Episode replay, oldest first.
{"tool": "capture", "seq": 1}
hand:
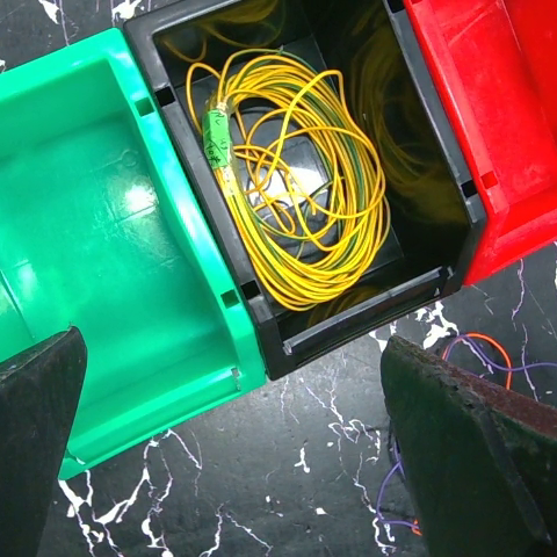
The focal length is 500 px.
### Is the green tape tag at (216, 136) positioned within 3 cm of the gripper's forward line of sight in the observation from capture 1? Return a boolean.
True

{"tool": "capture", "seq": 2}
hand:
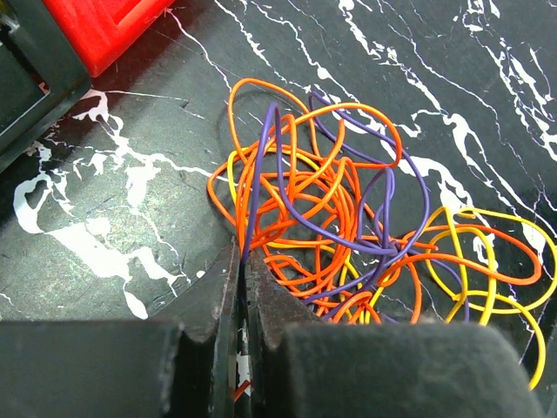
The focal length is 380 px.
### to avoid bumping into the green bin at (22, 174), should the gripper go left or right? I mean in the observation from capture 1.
Right.

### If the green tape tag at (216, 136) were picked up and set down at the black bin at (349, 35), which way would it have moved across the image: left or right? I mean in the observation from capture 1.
Right.

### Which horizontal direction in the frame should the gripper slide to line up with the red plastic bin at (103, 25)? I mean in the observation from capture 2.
Left.

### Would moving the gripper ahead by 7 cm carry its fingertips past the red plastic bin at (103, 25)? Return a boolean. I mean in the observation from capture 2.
True

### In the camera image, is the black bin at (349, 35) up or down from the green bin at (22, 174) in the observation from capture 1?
Up.

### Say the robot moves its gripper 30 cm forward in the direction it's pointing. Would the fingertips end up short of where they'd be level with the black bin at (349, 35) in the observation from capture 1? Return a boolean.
False

